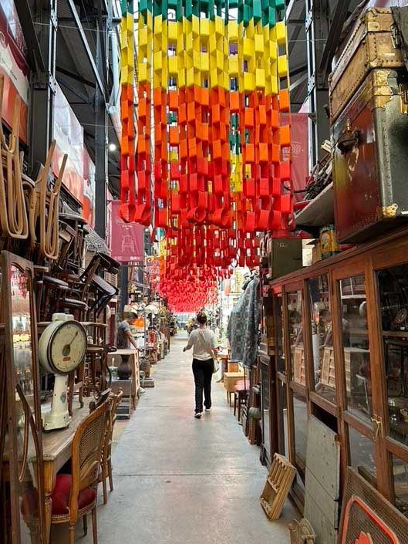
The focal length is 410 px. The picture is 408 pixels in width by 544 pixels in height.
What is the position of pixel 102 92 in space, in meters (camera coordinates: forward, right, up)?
(9.88, -2.48, 4.41)

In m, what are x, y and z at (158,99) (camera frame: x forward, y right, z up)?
(2.72, -0.31, 1.16)

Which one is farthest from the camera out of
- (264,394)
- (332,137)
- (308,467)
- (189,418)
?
(189,418)

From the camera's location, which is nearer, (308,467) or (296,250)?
(308,467)

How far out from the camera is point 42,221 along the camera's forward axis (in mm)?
3192

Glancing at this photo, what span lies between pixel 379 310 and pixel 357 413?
2.51ft

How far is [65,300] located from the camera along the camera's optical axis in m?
4.15

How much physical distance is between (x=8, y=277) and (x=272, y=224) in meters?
1.80

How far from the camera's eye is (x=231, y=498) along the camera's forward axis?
402cm

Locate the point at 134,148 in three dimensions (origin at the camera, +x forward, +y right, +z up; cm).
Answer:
(283, -49, 87)

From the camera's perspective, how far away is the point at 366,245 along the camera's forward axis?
2235 mm

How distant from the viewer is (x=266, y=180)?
112 inches

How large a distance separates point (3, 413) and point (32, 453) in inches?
16.6

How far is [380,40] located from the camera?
75.4 inches

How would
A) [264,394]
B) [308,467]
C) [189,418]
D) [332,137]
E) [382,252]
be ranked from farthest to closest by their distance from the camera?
1. [189,418]
2. [264,394]
3. [308,467]
4. [332,137]
5. [382,252]

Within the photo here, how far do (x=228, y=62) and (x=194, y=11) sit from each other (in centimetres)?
43

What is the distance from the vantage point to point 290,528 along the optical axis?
3150 millimetres

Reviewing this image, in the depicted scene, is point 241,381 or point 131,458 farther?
point 241,381

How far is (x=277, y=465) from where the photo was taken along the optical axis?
12.6 feet

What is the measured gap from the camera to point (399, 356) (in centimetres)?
226

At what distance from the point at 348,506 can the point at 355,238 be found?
1474 mm

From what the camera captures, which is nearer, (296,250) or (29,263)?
(29,263)

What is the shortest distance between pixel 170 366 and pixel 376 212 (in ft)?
48.6
